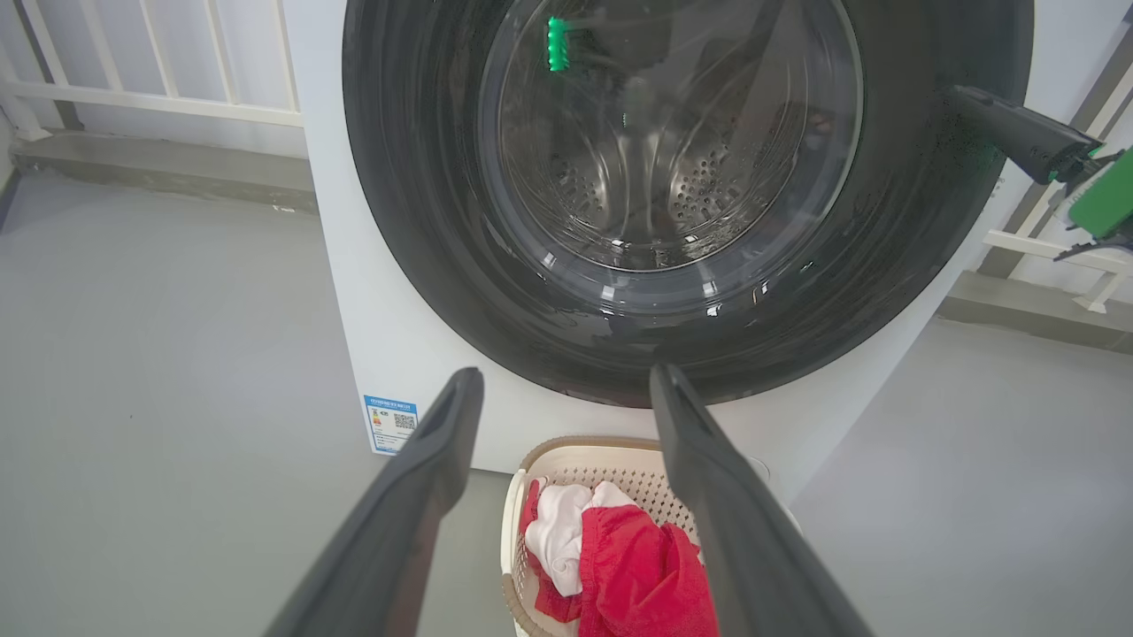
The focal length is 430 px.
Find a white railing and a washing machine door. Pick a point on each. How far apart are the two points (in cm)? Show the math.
White railing: pixel (134, 99), depth: about 119.2 cm
Washing machine door: pixel (426, 220), depth: about 36.7 cm
Offset across the image: about 133.0 cm
Depth offset = 119.2 - 36.7 = 82.5 cm
Straight-line distance = sqrt(offset across the image^2 + depth offset^2) = sqrt(133.0^2 + 82.5^2) = 156.5 cm
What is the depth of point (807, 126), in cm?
33.1
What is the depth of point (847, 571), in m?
0.58
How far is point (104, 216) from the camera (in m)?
1.11
